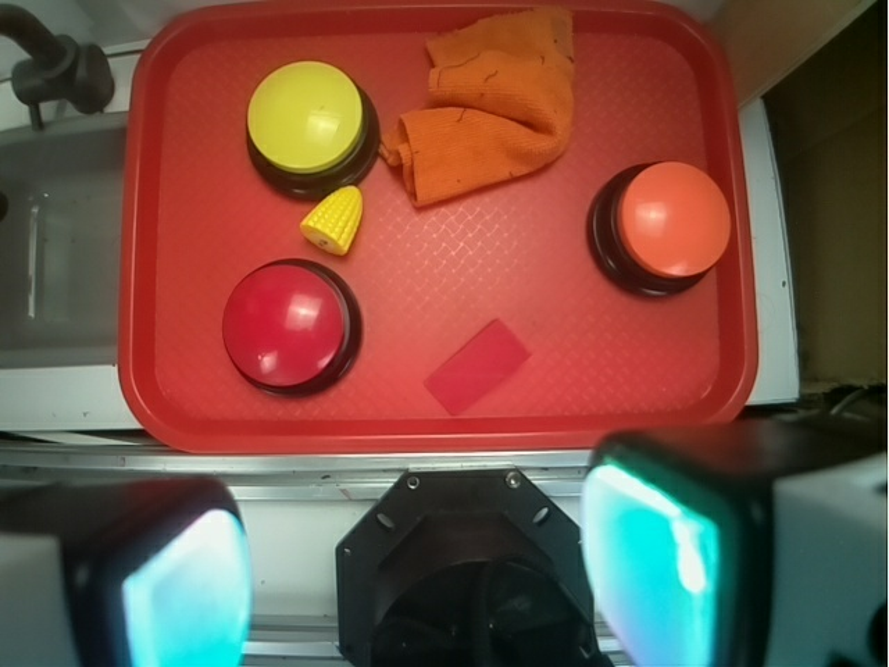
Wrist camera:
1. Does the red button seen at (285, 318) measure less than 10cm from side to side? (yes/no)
Yes
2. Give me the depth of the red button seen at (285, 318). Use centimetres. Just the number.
26.3
